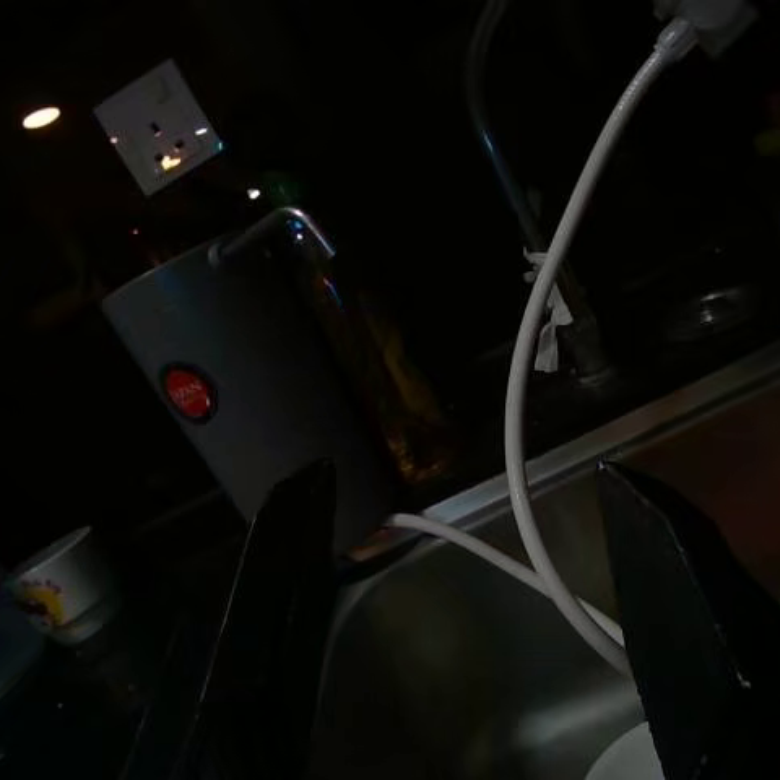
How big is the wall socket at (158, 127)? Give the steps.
True size ≈ 7.8 cm
Endpoints: (119, 151), (197, 104)
Size in the image = sqrt((197 - 119)^2 + (151 - 104)^2) = 91 px
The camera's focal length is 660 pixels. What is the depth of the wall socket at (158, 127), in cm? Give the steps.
Depth = focal length * true size / size in the image = 660 * 7.8 / 91 = 56.6 cm
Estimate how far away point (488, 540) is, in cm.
48.9
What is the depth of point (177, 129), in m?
0.543
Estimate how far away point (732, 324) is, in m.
0.492
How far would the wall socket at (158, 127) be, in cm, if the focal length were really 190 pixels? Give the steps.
Depth = focal length * true size / size in the image = 190 * 7.8 / 91 = 16.3 cm
